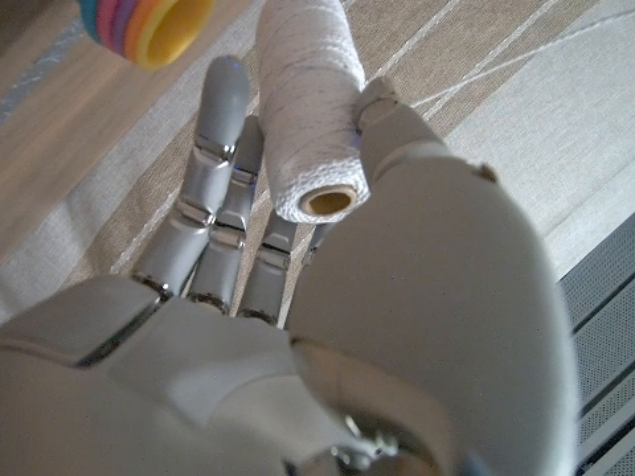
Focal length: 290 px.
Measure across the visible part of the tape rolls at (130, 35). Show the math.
Real size ≈ 5.2 cm
Endpoints: (89, 35), (197, 35)
Apparent size = 197 - 89 = 108 px
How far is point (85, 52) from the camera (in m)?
0.215
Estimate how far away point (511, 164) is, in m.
0.564
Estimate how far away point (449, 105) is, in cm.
51.2
